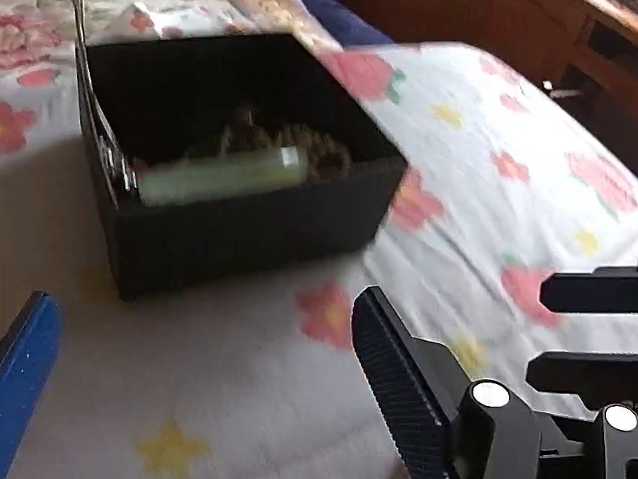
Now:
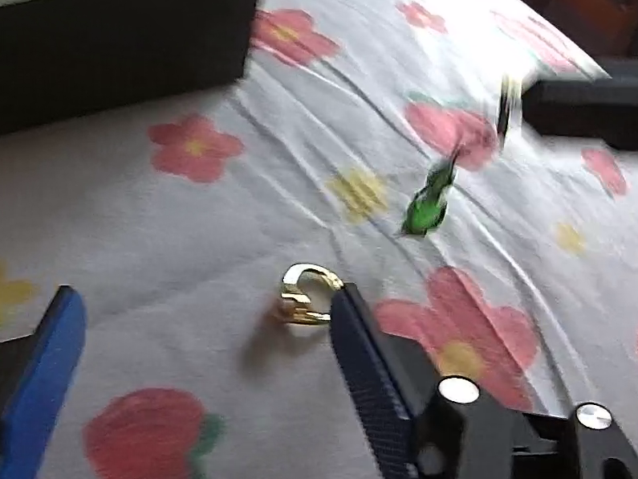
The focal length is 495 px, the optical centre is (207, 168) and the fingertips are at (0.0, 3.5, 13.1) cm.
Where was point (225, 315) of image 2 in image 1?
[362, 466]
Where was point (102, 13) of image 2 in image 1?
[276, 206]
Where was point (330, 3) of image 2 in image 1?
[433, 156]
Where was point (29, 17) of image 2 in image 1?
[215, 210]
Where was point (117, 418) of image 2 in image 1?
out of view
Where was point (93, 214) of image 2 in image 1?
[251, 378]
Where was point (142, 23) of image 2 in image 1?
[306, 212]
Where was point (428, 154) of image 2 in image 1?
[517, 317]
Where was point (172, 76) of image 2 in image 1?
[317, 248]
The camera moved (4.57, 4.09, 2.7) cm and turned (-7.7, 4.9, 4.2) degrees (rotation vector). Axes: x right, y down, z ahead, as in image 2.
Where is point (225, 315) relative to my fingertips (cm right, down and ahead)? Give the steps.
Same point in image 1: (362, 466)
Lens distortion: too large to triangulate
Depth ≈ 14.3 cm
Right of the camera ≈ 0.5 cm
Down from the camera ≈ 4.4 cm
Offset = (right, down, depth) - fingertips = (0.5, 4.4, 14.3) - (0.0, 3.5, 13.1) = (0.5, 0.9, 1.2) cm
Between the fingers? maybe
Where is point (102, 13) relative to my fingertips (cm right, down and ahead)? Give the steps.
Same point in image 1: (276, 206)
Lens distortion: small
Without the rotation = (276, 206) rotated by (7.7, -4.9, -4.2) degrees = (233, 136)
Parallax in x = 233 - 102 = 131 px
Pixels from centre = 233 - 207 = 26 px
Depth = (focal length * move right - pixels from centre * move ahead) / parallax = (495 * 4.57 - 26 * 2.7) / 131 = (2262.15 - 70.2) / 131 = 2191.95 / 131 = 16.7 cm
Right of the camera ≈ -3.7 cm
Down from the camera ≈ -5.5 cm
Offset = (right, down, depth) - fingertips = (-3.7, -5.5, 16.7) - (0.0, 3.5, 13.1) = (-3.7, -9.0, 3.6) cm
Between the fingers? no
